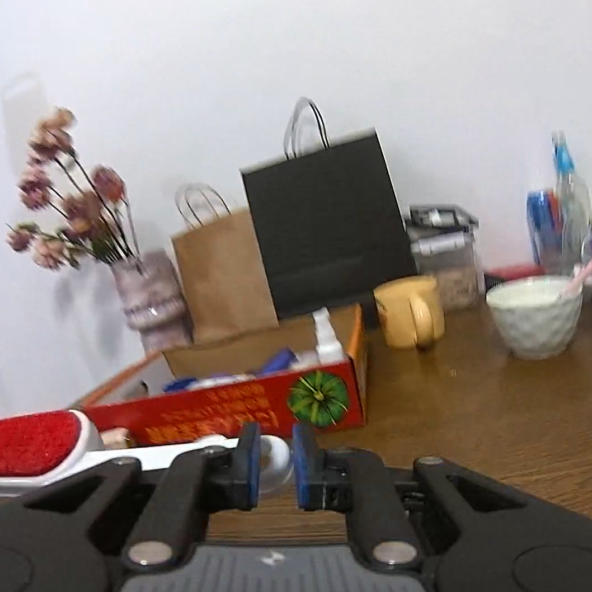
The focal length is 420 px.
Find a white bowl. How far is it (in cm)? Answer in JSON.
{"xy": [536, 324], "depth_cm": 37.0}
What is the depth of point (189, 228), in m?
0.864
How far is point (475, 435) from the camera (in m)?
0.311
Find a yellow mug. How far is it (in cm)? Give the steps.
Location: (412, 316)
Edges: (380, 320), (441, 306)
Span in pixels = sqrt((441 - 380)**2 + (320 - 306)**2) = 63 px
Real span ~ 8.8 cm
Distance = focal length * real span / span in pixels = 420 * 8.8 / 63 = 58.7 cm
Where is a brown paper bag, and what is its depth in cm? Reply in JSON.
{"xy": [219, 255], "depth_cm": 80.4}
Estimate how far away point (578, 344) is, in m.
0.386
